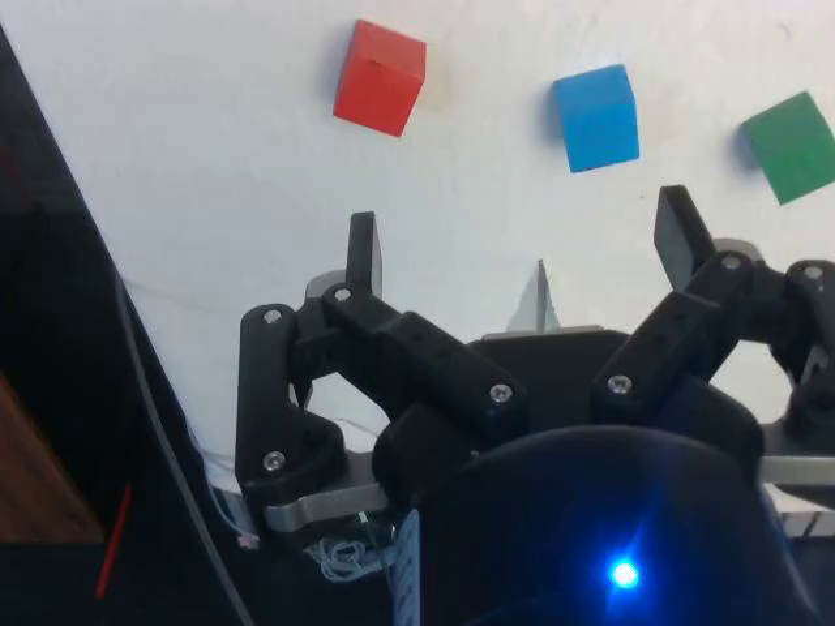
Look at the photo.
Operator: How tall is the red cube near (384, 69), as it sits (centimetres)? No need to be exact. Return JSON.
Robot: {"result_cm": 5}
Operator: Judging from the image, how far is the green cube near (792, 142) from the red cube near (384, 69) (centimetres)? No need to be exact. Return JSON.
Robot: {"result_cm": 29}
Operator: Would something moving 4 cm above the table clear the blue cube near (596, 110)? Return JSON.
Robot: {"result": false}
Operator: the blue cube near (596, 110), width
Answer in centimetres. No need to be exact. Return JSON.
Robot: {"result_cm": 5}
